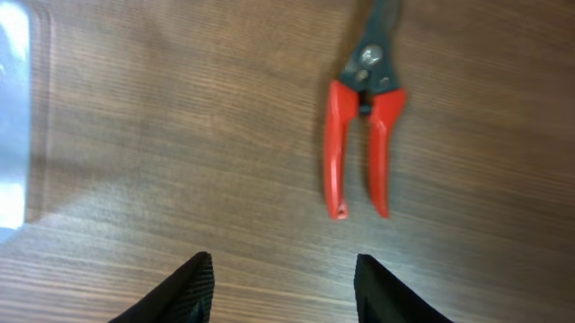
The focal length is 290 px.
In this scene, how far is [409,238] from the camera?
236mm

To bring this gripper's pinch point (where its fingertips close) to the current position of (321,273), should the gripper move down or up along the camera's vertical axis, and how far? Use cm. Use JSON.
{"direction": "down", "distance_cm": 5.9}

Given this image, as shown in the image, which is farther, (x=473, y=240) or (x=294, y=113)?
(x=473, y=240)

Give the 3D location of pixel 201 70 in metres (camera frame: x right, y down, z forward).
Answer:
(-0.056, -0.061, 0.196)

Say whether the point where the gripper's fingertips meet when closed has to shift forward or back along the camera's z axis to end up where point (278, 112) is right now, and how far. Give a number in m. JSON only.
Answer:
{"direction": "forward", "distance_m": 0.110}

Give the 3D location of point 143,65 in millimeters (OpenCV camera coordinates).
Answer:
(-94, -64, 193)

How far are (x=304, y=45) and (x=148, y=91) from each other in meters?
0.110

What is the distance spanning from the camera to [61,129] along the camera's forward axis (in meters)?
0.201

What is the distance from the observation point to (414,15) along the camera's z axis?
0.192 metres

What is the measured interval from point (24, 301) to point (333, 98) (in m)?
0.292

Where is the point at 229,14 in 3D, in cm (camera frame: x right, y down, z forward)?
(-3.6, -9.4, 18.8)

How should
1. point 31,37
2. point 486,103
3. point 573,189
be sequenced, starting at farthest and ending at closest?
point 573,189, point 486,103, point 31,37

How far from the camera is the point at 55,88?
0.637 feet

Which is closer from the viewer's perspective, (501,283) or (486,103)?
(486,103)

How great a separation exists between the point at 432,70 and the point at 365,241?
5.44 inches

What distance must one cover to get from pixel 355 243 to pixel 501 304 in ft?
0.498

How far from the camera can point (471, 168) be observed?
0.222 metres

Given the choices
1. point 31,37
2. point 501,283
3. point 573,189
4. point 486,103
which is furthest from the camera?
point 501,283

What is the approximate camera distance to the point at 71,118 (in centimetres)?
20.0

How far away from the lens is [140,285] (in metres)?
0.237

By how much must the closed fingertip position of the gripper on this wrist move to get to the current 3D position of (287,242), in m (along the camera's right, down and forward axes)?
(0.002, 0.031, 0.137)

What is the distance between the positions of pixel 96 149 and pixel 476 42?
10.87 inches

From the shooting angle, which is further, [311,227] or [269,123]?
[311,227]

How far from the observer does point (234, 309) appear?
246 millimetres

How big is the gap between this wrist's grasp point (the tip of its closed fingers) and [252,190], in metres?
0.127

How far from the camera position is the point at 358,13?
0.191 metres

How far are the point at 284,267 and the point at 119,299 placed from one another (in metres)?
0.139
